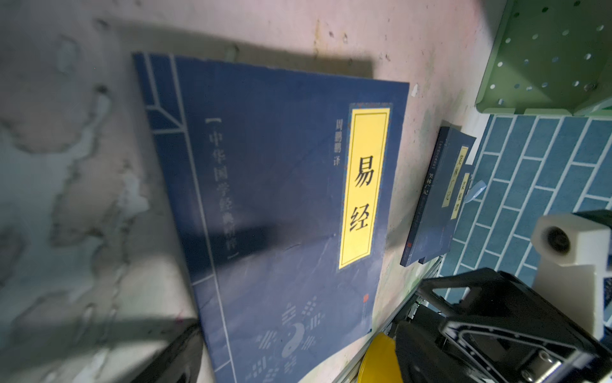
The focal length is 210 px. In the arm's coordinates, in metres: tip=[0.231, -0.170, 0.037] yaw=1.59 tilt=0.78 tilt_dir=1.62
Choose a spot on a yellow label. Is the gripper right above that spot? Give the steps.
Yellow label: pixel (370, 120)
Where the gripper would land: (269, 308)
Offset right in the image ≈ 0.067 m
Offset up in the image ≈ 0.078 m
Image right, in the arm's axes = (cos(yaw), sin(yaw)) = (cos(1.59), sin(1.59)) = (-0.019, 1.000)
Image up, in the arm's axes = (-sin(yaw), cos(yaw)) = (-1.000, -0.019)
Move = offset right × image right + offset up × image up = 0.067 × (-0.019, 1.000) + 0.078 × (-1.000, -0.019) = (-0.079, 0.066) m
New position = tip + move = (0.231, -0.170) + (-0.079, 0.066) = (0.152, -0.104) m
Distance to move = √((-0.079)² + 0.066²) = 0.103 m
Lined up (within 0.02 m)? 0.103 ≥ 0.02, so no
